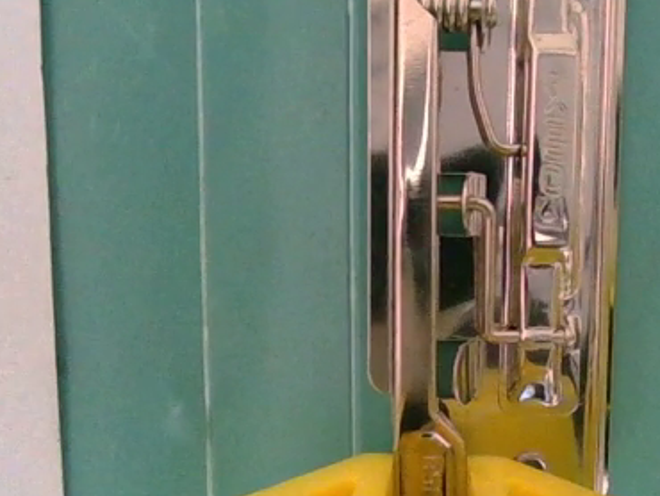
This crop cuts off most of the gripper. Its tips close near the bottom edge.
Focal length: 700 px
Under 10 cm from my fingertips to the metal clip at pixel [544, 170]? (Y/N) Y
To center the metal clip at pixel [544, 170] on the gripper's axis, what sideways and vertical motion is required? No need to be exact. right: 1 cm, up: 4 cm
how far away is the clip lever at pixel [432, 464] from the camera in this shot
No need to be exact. 9 cm
